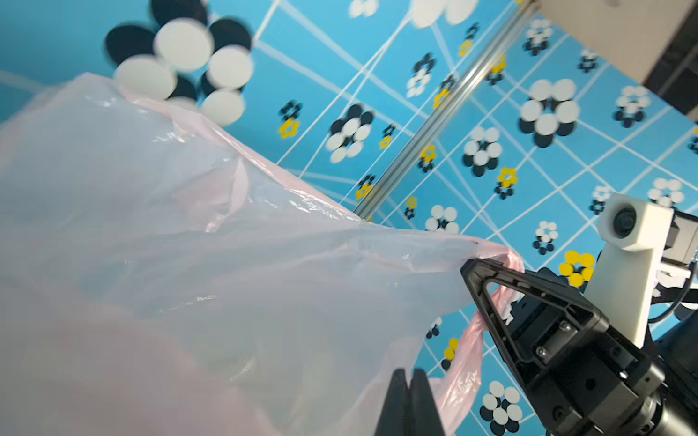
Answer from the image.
### dist pixel (405, 396) to pixel (518, 99), in metres?
About 0.783m.

### Say the depth of pixel (619, 215). Measure in metres.
About 0.175m.

### Distance of pixel (518, 99) from the lens, in metres?
About 0.677m.

### Tell me the distance between the camera and pixel (142, 10). Measure in metres.
About 0.343m.

